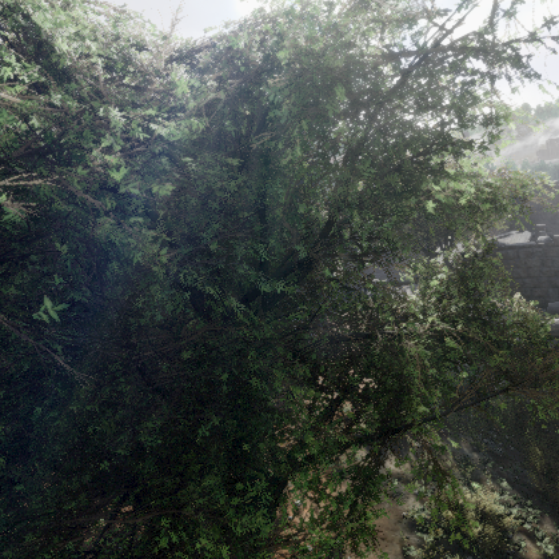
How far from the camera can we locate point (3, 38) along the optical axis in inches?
150

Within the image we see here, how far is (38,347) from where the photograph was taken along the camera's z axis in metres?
1.51

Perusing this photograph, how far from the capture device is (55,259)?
2.02 m

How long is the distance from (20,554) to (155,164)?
181cm

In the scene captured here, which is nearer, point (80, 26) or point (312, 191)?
point (312, 191)

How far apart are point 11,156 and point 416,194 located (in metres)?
2.03

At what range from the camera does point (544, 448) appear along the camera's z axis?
28.0 feet

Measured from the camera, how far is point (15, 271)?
173 centimetres

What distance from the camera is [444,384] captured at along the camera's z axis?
3.80 metres

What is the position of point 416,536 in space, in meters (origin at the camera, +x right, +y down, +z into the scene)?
(2.22, 4.05, 6.85)

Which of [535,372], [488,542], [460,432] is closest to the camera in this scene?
[535,372]

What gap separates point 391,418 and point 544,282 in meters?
15.4

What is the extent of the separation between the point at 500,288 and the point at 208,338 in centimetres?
320

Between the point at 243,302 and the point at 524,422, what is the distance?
8405 mm

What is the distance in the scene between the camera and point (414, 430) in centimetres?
347

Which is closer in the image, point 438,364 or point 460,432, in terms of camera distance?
point 438,364

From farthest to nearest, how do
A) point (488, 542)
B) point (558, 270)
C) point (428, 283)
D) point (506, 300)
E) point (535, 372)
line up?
point (558, 270) > point (488, 542) > point (428, 283) > point (506, 300) > point (535, 372)

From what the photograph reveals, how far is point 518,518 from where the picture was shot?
7.11 m

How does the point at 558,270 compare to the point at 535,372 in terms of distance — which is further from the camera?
the point at 558,270

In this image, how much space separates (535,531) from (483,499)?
0.89m

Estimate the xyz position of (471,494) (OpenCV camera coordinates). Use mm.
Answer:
(3473, 3822, 7557)

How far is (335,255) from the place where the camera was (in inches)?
127

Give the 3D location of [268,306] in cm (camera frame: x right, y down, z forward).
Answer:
(-7, 23, 402)
